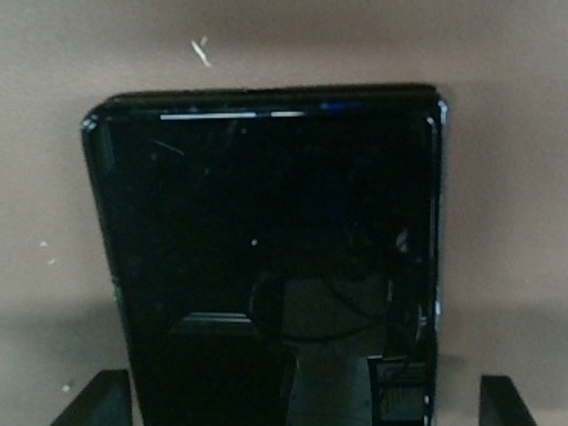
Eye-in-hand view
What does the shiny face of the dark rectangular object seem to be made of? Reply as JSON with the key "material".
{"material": "glass or glossy plastic"}
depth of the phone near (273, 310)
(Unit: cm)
13.1 cm
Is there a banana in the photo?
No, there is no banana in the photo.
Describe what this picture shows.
A glossy black rectangular object with rounded corners, resembling a phone, lies on a plain brownish surface with a few pale specks, and dark gripper tips show at the lower edges.
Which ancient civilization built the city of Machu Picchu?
The Inca civilization built Machu Picchu.
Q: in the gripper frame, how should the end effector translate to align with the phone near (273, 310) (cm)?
left: 0.6 cm, up: 3.3 cm
